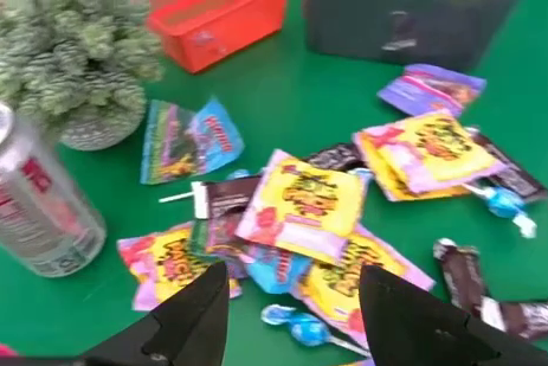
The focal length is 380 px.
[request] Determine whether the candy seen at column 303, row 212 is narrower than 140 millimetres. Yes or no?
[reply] Yes
